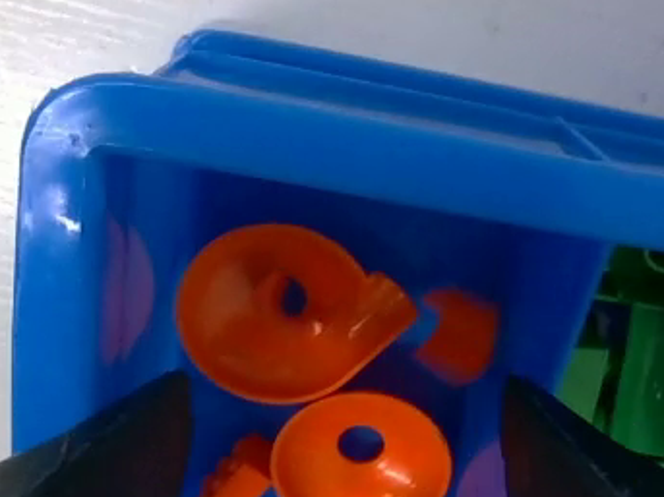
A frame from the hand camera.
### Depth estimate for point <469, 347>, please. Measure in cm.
17.2 centimeters.

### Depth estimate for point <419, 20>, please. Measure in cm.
17.4 centimeters.

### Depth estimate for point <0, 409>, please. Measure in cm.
21.5 centimeters.

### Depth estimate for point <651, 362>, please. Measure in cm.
17.6 centimeters.

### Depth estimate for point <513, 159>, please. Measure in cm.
10.0 centimeters.

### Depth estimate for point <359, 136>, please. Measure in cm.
9.9 centimeters.

